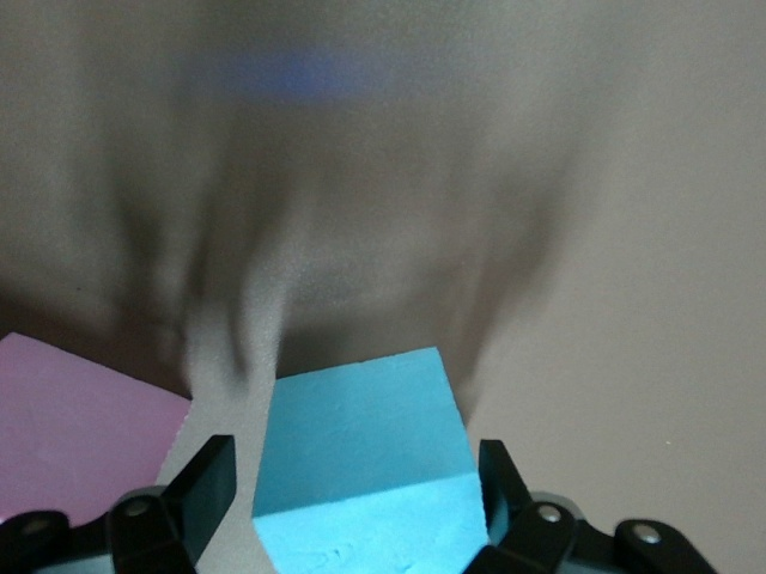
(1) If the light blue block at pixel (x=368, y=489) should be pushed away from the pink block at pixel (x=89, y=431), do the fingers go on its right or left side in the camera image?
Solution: left
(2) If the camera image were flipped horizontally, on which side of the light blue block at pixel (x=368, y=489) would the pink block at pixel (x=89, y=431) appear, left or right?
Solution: right
